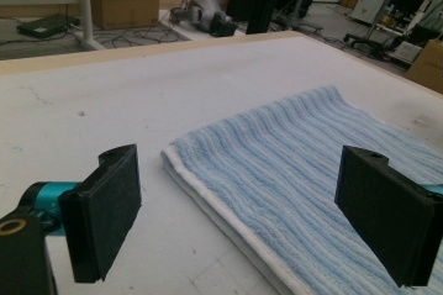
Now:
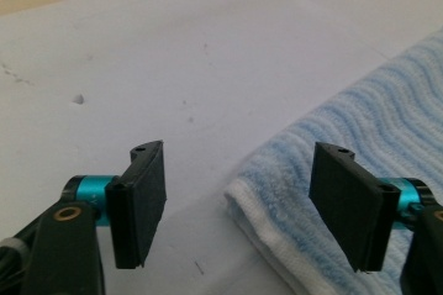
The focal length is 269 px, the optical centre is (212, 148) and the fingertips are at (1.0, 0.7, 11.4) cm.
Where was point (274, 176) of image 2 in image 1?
[187, 144]
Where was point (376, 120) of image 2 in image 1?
[250, 128]
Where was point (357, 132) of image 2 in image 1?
[238, 132]
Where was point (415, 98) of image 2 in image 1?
[277, 121]
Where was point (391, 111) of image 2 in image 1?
[261, 125]
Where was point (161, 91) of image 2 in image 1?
[131, 113]
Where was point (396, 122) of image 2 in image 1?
[264, 131]
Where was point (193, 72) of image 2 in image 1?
[151, 105]
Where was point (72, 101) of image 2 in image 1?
[76, 114]
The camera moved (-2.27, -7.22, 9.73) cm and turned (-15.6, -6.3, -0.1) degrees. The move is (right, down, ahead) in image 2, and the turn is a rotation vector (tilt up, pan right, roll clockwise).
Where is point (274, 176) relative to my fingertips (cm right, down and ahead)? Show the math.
Match in image 1: (187, 144)
Lens distortion: small
Corrected for the turn = (187, 144) rotated by (15.6, 6.3, 0.1) degrees = (216, 69)
Parallax in y = 69 - 176 = -107 px
Pixels from centre = 69 - 148 = -79 px
Depth = (focal length * move down - pixels from centre * move ahead) / parallax = (269 * (-7.22) - (-79) * 9.73) / (-107) = (-1942.18 - (-768.67)) / (-107) = -1173.51 / (-107) = 11.0 cm
Right of the camera = (x - centre x) * depth / focal length = (274 - 212) * 11.0 / 269 = 2.5 cm
Down from the camera = (y - centre y) * depth / focal length = (176 - 148) * 11.0 / 269 = 1.1 cm
Offset = (right, down, depth) - fingertips = (2.5, 1.1, 11.0) - (1.0, 0.7, 11.4) = (1.5, 0.4, -0.4) cm
If I closed now, would that point be between the fingertips? yes
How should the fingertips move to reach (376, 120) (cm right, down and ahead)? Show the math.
Match in image 1: (250, 128)
Lens distortion: small
Corrected for the turn = (250, 128) rotated by (15.6, 6.3, 0.1) degrees = (284, 50)
Parallax in x = 284 - 376 = -92 px
Pixels from centre = 284 - 212 = 72 px
Depth = (focal length * move right - pixels from centre * move ahead) / parallax = (269 * (-2.27) - 72 * 9.73) / (-92) = (-610.63 - 700.56) / (-92) = -1311.19 / (-92) = 14.3 cm
Right of the camera = (x - centre x) * depth / focal length = (376 - 212) * 14.3 / 269 = 8.7 cm
Down from the camera = (y - centre y) * depth / focal length = (120 - 148) * 14.3 / 269 = -1.5 cm
Offset = (right, down, depth) - fingertips = (8.7, -1.5, 14.3) - (1.0, 0.7, 11.4) = (7.7, -2.2, 2.9) cm
If I closed now, would that point be between the fingertips? no
